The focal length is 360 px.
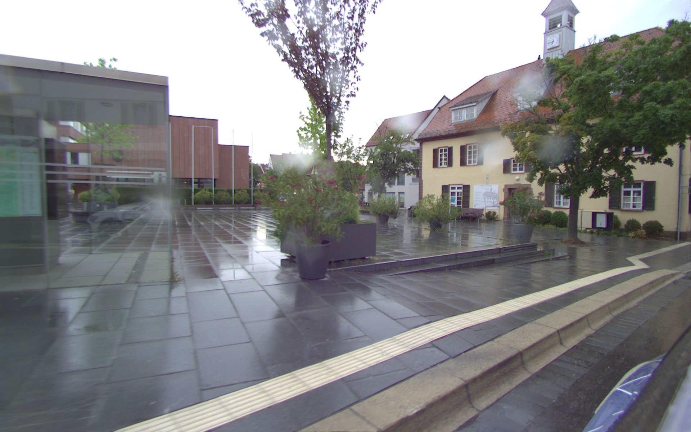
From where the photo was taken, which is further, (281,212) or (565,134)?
(565,134)

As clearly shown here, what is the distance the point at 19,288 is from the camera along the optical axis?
15.6 feet

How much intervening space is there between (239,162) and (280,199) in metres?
41.6

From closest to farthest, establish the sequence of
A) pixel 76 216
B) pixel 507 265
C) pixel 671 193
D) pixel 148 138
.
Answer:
pixel 507 265 < pixel 76 216 < pixel 671 193 < pixel 148 138

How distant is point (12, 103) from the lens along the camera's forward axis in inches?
210

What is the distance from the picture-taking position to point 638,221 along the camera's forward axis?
1858cm

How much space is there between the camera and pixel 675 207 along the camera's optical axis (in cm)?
1809

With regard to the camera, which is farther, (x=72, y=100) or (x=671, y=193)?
(x=671, y=193)

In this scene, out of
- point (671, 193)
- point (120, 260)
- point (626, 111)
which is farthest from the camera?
point (671, 193)

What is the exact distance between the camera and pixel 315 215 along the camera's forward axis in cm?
636

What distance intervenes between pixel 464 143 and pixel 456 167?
1.91 m

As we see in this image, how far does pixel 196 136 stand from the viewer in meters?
40.8

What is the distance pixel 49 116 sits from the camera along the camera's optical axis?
581 centimetres

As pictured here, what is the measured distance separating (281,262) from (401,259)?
2463 mm

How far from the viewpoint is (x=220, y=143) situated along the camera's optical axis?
4418cm

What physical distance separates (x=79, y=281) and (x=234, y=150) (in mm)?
41717

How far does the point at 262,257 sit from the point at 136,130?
37935 mm

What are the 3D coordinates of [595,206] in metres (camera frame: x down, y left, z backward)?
(-0.30, -14.86, -20.83)

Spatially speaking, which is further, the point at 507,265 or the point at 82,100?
the point at 507,265

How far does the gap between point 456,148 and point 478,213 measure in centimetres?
537

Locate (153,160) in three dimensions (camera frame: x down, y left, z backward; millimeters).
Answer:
(-5383, 20478, -39051)

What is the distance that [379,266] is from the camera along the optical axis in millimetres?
7062

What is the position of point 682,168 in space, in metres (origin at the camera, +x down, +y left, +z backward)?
(-2.09, -17.06, -17.85)
